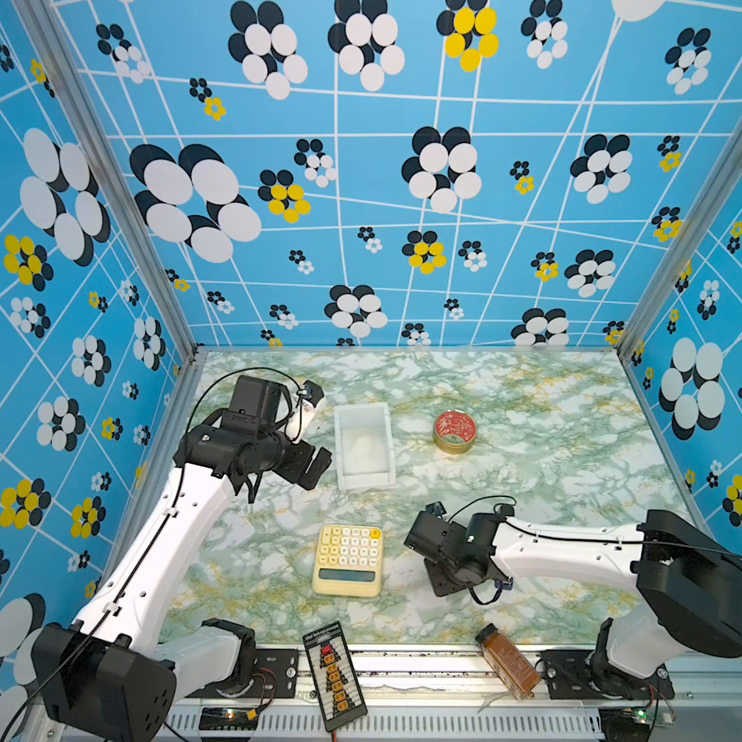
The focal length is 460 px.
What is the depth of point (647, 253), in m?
1.035
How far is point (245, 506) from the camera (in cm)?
94.9
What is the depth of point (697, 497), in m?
0.999
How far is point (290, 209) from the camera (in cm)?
96.4
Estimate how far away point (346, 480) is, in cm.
93.5
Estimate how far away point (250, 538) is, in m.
0.903
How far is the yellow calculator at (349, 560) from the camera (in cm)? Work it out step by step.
Edge pixels: (315, 558), (383, 562)
Physical size: about 12.7 cm
Apparent size = sqrt((383 - 315)^2 + (562 - 558)^2) = 68 px
Distance = focal length * physical size / apparent size = 460 * 12.7 / 68 = 85.9 cm
